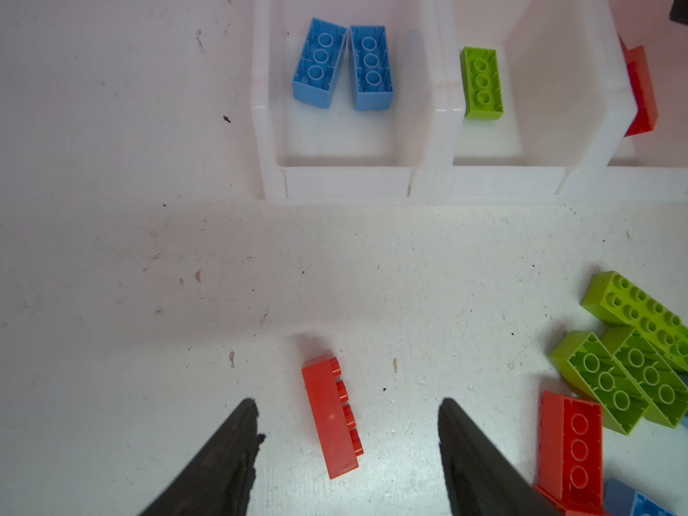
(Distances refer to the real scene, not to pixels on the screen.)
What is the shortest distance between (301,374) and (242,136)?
0.623ft

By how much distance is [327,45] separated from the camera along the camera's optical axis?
250 mm

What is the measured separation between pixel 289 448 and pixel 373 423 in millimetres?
62

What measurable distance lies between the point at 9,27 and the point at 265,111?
0.890ft

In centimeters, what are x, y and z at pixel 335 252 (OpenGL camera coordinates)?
(-0.7, 0.5, -23.7)

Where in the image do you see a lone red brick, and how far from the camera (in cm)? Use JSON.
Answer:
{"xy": [330, 415], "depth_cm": 18.6}

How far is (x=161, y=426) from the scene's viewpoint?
8.06 inches

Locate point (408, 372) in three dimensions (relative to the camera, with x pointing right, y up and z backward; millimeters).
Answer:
(50, -83, -225)

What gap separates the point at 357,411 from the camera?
21.7 cm

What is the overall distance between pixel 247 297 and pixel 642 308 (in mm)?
317

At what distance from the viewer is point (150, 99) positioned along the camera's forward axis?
24.7 centimetres

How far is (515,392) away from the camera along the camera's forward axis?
9.06 inches

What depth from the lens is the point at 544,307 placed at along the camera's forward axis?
0.24 meters

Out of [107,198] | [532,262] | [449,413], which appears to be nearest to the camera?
[449,413]

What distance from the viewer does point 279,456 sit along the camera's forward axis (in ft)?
0.68

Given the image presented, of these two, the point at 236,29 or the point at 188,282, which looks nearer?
the point at 188,282

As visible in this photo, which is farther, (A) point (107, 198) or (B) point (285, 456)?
(A) point (107, 198)

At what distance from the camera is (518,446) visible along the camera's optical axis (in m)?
0.22
